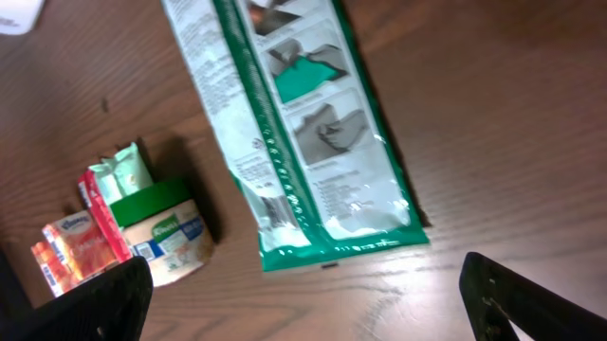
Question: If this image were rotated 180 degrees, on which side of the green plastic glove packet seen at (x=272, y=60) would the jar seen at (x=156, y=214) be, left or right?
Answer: right

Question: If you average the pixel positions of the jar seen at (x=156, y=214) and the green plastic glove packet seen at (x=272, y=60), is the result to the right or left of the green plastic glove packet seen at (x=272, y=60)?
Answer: left

